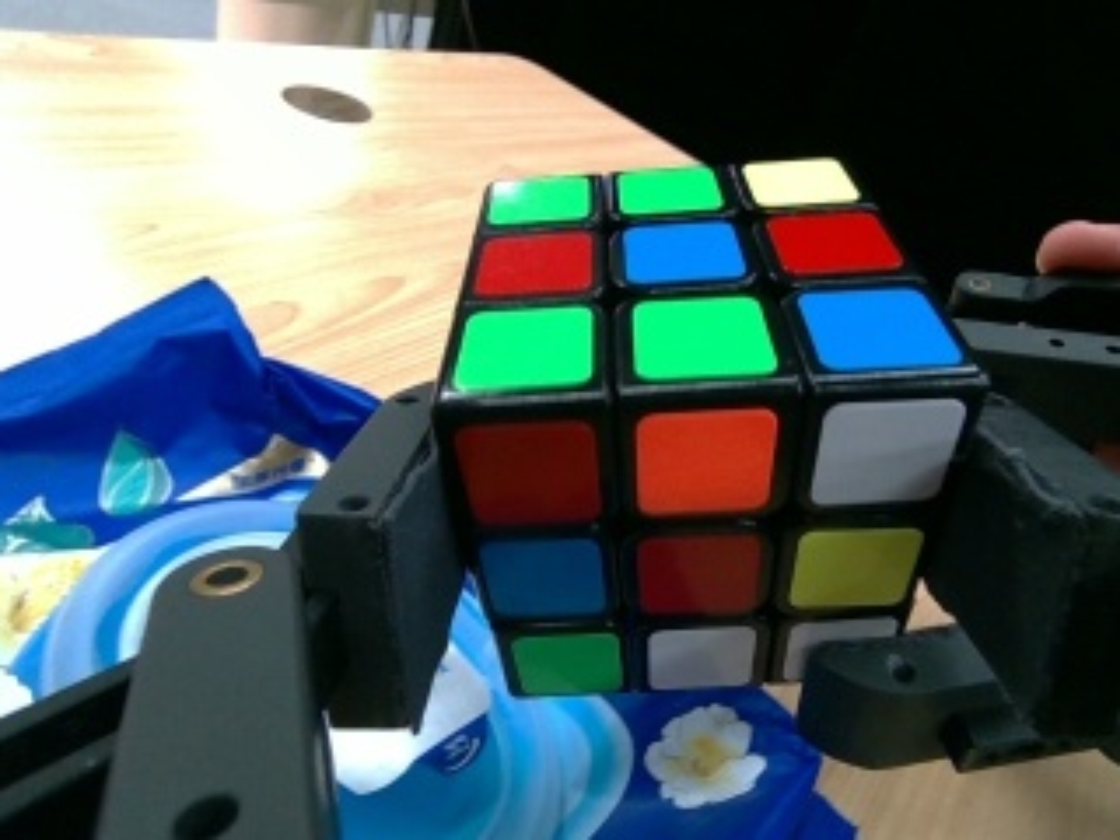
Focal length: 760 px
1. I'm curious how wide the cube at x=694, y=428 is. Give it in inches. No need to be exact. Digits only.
2
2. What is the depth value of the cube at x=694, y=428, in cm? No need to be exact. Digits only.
8
